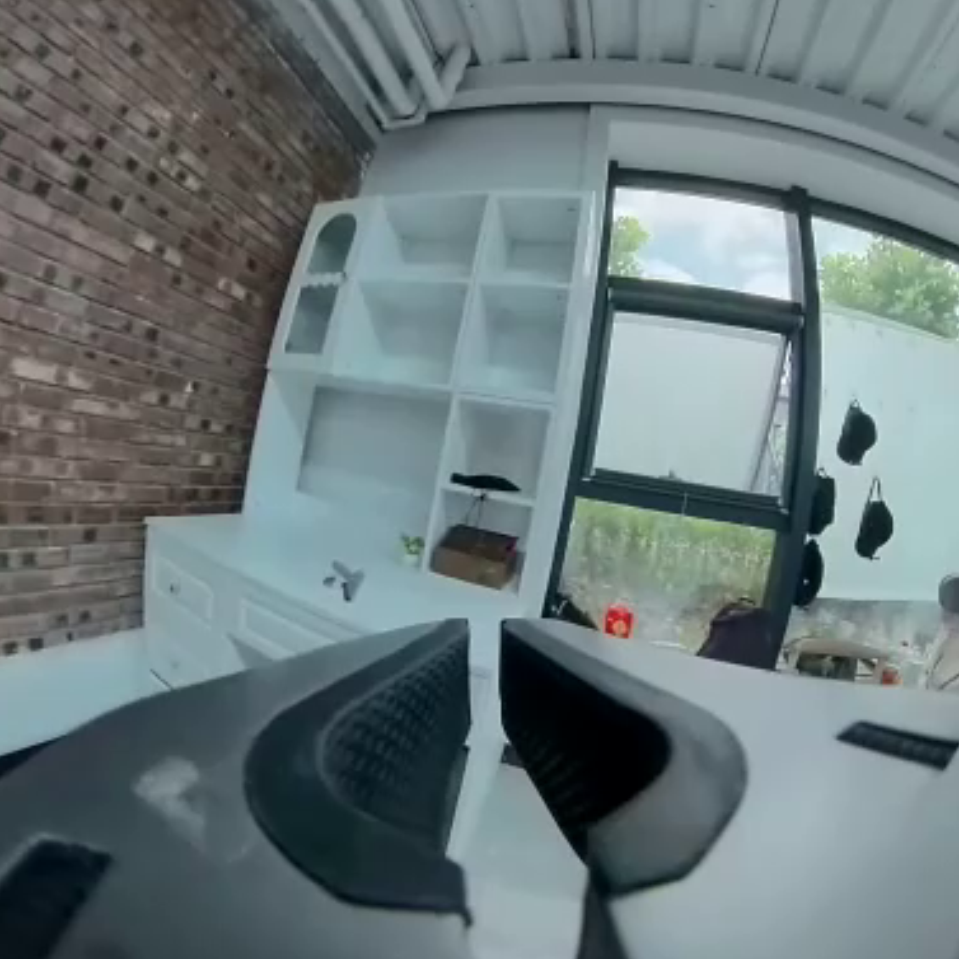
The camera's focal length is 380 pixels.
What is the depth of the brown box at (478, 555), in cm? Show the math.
Real size ≈ 21.1 cm
Edges: (438, 544), (516, 566)
Apparent size = √((516 − 438)² + (566 − 544)²) = 81 px
Distance from the camera = focal length × real size / apparent size = 380 × 21.1 / 81 = 99.0 cm
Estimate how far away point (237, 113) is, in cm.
91.1
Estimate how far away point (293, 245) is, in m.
1.323
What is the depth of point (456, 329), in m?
1.307
